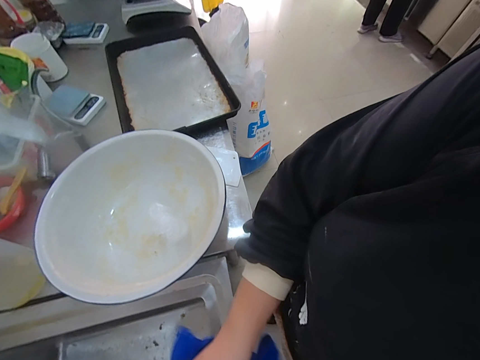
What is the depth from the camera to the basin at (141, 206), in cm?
54.0
